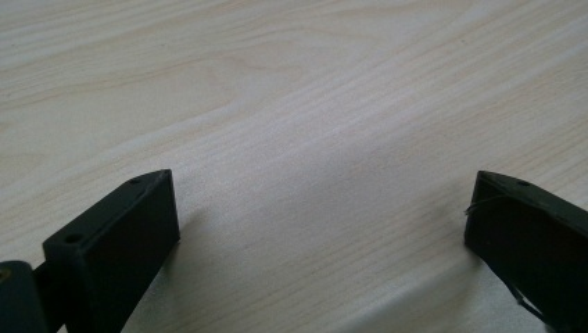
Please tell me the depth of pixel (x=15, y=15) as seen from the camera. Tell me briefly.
Roughly 6 in.
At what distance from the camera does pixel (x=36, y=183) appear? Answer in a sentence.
The camera is 4 in from pixel (x=36, y=183).
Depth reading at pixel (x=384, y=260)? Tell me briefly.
Maybe 4 in.
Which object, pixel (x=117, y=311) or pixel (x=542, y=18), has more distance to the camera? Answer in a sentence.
Pixel (x=542, y=18) is the more distant one.
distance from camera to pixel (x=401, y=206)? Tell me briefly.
Around 4 in.
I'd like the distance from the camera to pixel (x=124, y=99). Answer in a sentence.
I'd estimate 5 in.
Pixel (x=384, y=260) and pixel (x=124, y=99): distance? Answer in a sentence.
It's about 5 in.
